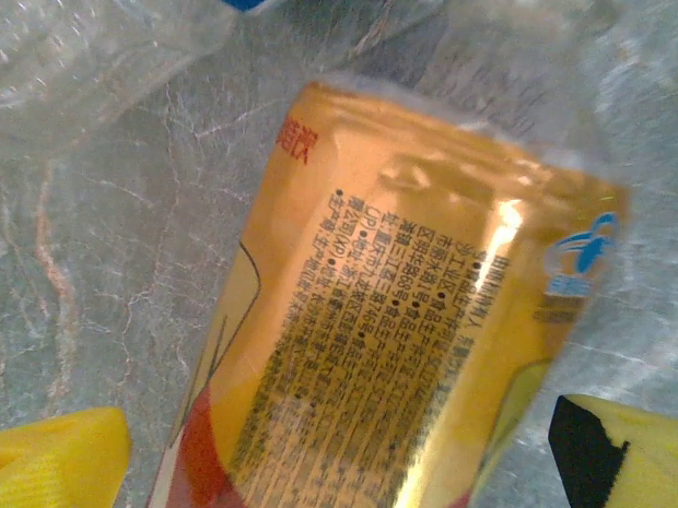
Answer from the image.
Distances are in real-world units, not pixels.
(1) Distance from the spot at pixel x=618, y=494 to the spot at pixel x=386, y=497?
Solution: 3.9 cm
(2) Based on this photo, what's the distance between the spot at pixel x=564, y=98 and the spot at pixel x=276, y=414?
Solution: 9.9 cm
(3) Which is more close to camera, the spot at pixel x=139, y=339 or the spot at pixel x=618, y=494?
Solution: The spot at pixel x=618, y=494
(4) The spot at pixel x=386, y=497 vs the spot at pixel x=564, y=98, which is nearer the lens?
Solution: The spot at pixel x=386, y=497
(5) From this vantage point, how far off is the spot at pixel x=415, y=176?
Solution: 5.8 cm
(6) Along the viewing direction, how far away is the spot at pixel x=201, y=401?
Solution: 7.2 cm
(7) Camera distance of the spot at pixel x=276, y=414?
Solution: 6.7 cm
